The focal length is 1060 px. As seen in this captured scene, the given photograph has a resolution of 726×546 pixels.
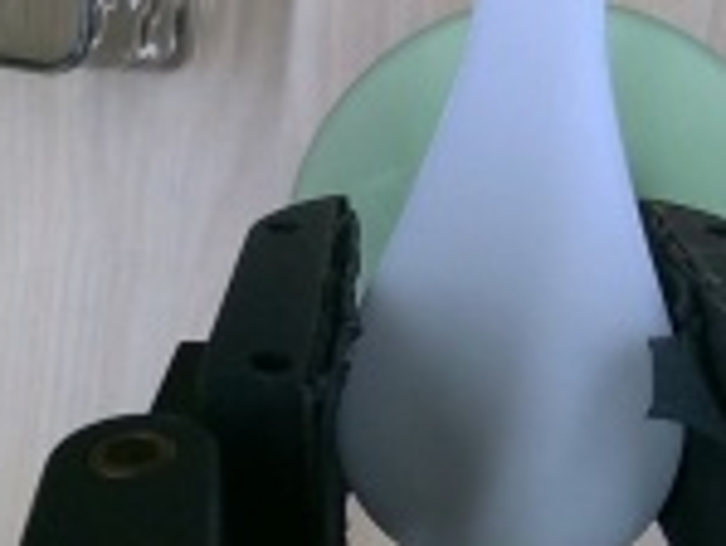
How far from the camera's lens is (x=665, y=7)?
318 millimetres

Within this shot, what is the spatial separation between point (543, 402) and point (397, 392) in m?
0.013

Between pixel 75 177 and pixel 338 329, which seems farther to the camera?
pixel 75 177

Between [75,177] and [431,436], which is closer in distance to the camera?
[431,436]

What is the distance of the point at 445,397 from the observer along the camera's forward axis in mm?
91

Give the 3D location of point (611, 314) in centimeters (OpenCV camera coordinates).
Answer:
(2.2, 0.4, 9.1)

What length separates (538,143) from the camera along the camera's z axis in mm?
96

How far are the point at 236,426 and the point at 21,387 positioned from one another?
0.328m

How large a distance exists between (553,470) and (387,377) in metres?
0.016

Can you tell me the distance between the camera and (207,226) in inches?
14.18

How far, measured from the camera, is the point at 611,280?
9.2 cm

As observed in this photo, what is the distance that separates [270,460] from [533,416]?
24 mm

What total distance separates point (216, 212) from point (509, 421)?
0.912 ft

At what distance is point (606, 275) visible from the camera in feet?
0.302

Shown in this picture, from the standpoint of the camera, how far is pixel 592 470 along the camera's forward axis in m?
0.089

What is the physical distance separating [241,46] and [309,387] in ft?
0.931

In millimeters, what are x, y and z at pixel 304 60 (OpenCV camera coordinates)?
(-19, -69, 344)

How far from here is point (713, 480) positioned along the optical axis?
0.083m

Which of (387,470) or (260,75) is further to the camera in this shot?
(260,75)

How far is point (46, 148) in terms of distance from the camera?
367mm

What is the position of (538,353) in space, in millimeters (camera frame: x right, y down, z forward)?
(15, 7, 90)
